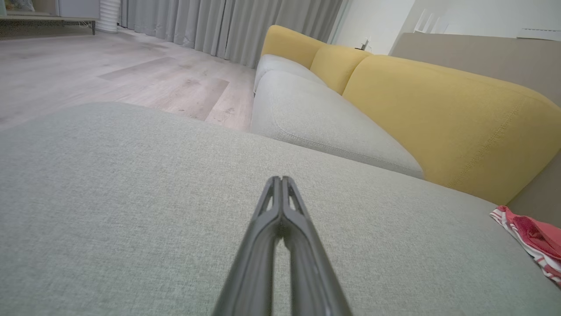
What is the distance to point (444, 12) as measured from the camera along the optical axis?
149.2 cm

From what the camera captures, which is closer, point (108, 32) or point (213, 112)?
point (213, 112)

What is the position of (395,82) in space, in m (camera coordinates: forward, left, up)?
(1.051, -0.577, 0.424)

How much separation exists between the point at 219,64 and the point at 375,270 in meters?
3.162

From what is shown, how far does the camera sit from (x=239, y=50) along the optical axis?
10.781 ft

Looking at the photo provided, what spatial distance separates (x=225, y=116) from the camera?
1400 mm

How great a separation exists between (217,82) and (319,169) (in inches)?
78.58

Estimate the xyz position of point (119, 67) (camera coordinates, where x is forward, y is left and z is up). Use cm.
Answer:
(155.5, 120.2, 74.9)

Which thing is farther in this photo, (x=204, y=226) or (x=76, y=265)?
(x=204, y=226)

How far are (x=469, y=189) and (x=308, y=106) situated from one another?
23.30 inches

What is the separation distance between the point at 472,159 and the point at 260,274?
32.72 inches

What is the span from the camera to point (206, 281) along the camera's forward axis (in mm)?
153

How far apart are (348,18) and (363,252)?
3272 mm

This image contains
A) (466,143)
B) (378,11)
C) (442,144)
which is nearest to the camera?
(466,143)

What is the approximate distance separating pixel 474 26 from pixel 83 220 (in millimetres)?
2025

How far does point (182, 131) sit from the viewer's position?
33.0cm

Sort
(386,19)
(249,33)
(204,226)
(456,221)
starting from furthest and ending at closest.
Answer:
1. (249,33)
2. (386,19)
3. (456,221)
4. (204,226)

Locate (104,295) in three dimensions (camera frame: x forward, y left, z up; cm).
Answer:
(12.8, 11.0, -8.0)

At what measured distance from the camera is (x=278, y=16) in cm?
309.9

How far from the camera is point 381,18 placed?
1907 mm

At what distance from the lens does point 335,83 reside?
170.9cm

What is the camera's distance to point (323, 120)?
69.4 centimetres

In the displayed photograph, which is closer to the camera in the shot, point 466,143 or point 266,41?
point 466,143
